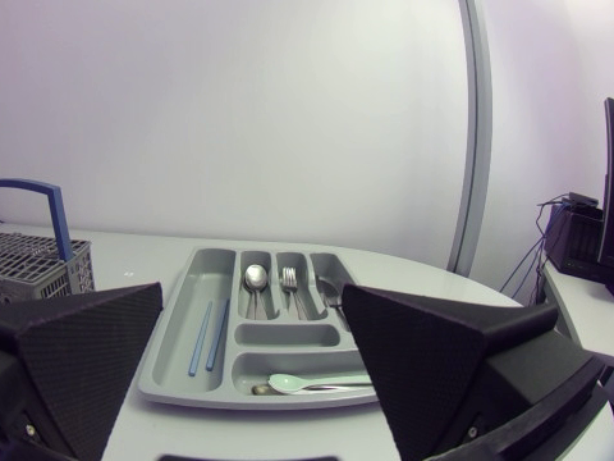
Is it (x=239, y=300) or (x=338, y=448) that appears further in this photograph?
(x=239, y=300)

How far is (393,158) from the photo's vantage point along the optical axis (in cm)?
82.4

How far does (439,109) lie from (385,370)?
3.055 ft

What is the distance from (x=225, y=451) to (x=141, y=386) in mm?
100

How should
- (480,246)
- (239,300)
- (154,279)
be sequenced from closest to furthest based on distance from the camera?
(239,300), (154,279), (480,246)

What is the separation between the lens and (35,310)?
4.4cm

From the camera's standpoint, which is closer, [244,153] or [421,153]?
[244,153]

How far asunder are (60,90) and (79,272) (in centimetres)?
71.4

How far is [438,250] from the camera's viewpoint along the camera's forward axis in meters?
0.945

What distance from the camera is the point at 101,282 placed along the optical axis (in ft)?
1.435

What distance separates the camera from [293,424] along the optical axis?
0.796 ft

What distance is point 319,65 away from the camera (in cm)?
70.9

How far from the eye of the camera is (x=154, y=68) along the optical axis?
0.618 meters

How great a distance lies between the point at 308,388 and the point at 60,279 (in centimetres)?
30.1

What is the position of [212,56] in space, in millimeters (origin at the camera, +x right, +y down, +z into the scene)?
(-234, -463, 646)

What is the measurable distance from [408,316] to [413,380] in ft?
0.066

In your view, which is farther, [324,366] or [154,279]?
[154,279]

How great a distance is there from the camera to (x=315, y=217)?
0.826m

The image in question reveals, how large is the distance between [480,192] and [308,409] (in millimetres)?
623

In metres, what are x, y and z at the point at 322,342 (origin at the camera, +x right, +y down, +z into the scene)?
(0.024, 0.139, 0.346)

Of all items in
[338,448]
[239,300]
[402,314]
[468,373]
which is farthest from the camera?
[239,300]

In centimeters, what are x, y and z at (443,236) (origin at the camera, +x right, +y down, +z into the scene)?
(47.6, 2.4, 93.4)

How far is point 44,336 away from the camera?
0.040 m
